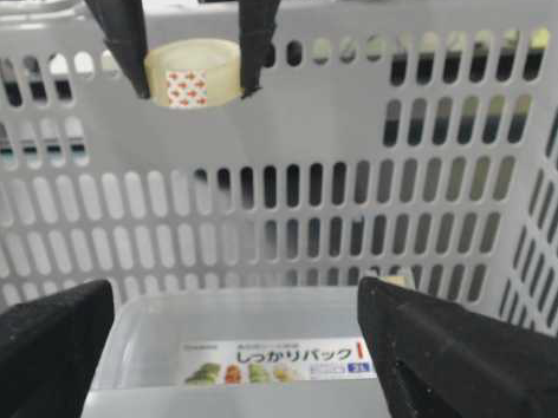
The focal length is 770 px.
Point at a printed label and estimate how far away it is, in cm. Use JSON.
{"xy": [187, 85], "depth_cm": 23.1}
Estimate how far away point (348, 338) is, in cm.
40.4
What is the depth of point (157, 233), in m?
0.419
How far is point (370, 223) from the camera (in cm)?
41.9
